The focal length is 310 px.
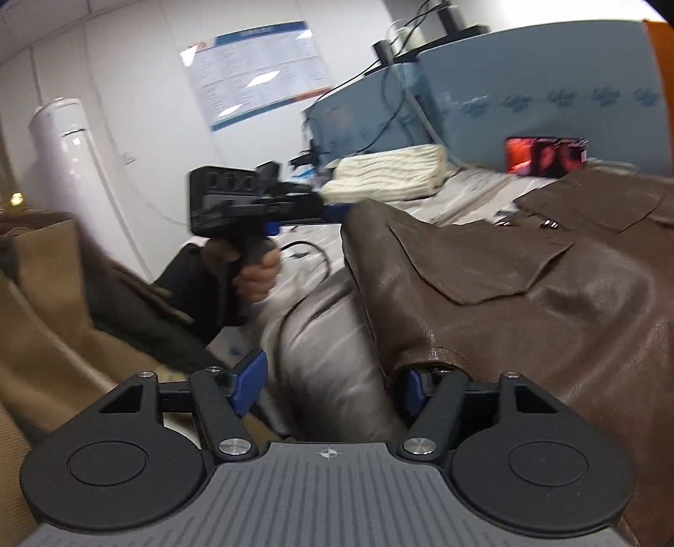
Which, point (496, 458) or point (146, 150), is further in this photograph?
point (146, 150)

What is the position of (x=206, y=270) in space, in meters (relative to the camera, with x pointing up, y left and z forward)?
(0.010, 0.142, 0.352)

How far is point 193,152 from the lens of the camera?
6.378ft

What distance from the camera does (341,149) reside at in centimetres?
89.3

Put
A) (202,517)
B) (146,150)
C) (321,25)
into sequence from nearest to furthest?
(202,517) < (146,150) < (321,25)

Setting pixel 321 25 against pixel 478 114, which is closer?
pixel 478 114

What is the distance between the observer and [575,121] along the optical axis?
35.5 centimetres

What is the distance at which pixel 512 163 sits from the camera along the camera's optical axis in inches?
18.66

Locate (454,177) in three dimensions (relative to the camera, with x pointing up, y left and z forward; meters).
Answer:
(0.194, -0.242, 0.542)

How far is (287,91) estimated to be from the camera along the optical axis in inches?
86.58

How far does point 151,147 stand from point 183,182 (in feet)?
1.169

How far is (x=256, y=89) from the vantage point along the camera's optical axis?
2.072 metres

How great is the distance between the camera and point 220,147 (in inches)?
80.19

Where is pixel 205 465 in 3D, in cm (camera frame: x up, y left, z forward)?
(-3.8, 2.4, 5.2)

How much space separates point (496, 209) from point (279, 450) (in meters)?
0.421

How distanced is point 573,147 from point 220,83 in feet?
7.624

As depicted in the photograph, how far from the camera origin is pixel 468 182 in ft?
1.640

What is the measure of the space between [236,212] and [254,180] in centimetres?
8.8

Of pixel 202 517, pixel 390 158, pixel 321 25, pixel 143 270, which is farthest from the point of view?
pixel 321 25

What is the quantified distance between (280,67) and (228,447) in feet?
8.965

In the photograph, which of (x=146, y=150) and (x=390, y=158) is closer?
(x=390, y=158)

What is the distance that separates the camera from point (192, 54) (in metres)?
1.731

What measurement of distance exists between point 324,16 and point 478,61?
106.90 inches
